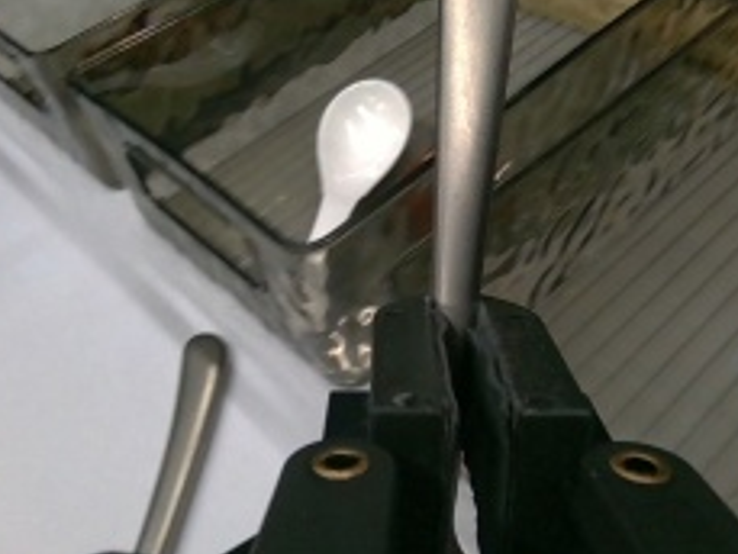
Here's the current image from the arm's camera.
the spot at (443, 510) depth (from camera): 7.3 centimeters.
pixel of the white spoon: (359, 140)
